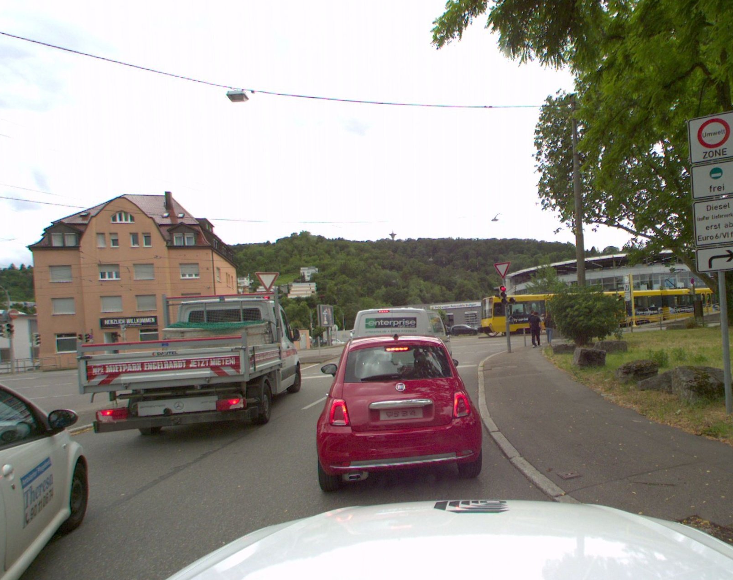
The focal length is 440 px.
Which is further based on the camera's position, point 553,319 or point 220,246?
point 220,246

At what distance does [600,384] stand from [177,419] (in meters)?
7.55

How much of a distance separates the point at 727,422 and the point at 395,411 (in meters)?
4.15

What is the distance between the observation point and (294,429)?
7.30 metres

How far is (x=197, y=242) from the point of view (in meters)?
52.9

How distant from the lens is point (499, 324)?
35.1m

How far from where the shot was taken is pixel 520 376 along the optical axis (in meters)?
10.6

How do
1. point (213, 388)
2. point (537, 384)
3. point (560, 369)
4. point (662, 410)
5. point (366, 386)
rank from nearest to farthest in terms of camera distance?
point (366, 386) → point (662, 410) → point (213, 388) → point (537, 384) → point (560, 369)

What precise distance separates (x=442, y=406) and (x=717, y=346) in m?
13.0

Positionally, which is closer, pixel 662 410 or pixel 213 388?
pixel 662 410

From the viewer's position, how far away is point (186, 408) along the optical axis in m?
7.13

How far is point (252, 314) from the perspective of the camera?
965cm

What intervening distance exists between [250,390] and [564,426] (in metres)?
5.86

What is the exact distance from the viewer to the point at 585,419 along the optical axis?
5.82m

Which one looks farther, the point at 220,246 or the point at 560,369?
the point at 220,246

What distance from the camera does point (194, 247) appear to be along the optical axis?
5244cm

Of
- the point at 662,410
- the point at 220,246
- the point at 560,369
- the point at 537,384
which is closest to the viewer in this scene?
the point at 662,410

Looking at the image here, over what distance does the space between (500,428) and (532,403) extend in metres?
1.73

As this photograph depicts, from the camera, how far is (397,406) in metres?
4.03

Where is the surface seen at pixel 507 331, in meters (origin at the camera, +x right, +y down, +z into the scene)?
(11.93, 3.37, 35.31)

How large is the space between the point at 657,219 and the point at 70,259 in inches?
2211

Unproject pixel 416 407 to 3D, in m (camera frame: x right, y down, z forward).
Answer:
(0.49, 1.10, 4.11)

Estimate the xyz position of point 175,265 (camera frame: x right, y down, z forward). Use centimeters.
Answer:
(-1901, -223, 5230)
